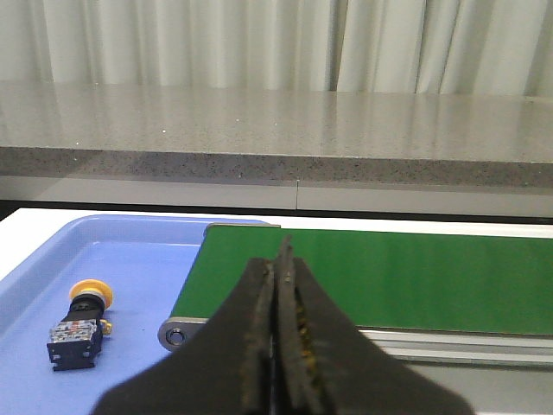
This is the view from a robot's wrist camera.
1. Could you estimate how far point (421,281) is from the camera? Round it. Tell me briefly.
The estimated depth of point (421,281) from the camera is 36cm.
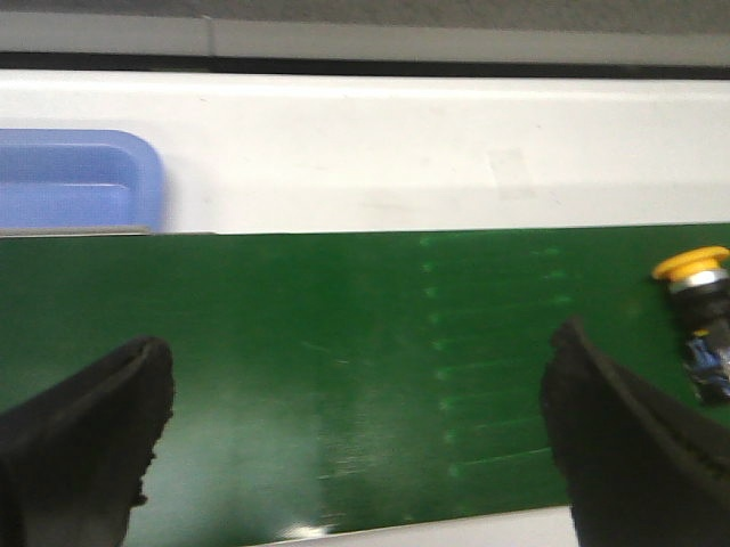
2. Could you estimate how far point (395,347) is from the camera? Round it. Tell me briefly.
The estimated depth of point (395,347) from the camera is 28cm.
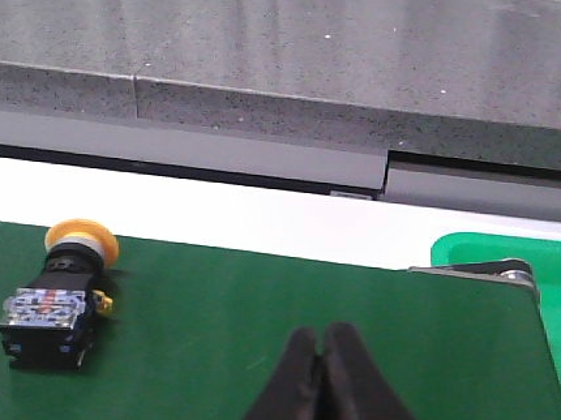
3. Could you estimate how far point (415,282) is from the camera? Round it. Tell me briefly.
The estimated depth of point (415,282) from the camera is 38cm.
